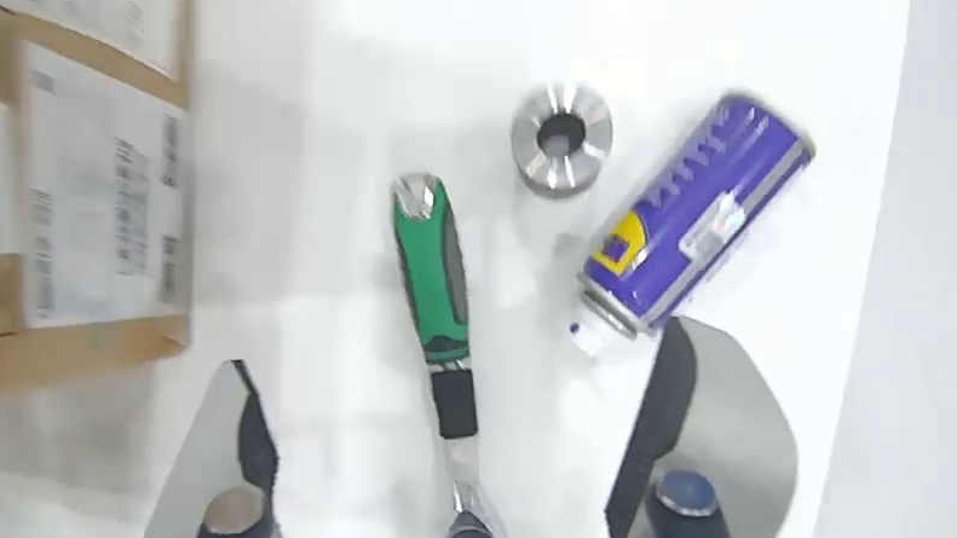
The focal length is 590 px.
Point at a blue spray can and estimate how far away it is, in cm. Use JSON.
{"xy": [662, 248], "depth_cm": 22.6}
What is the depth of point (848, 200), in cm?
25.6
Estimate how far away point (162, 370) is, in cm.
31.8
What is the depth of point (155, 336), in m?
0.286
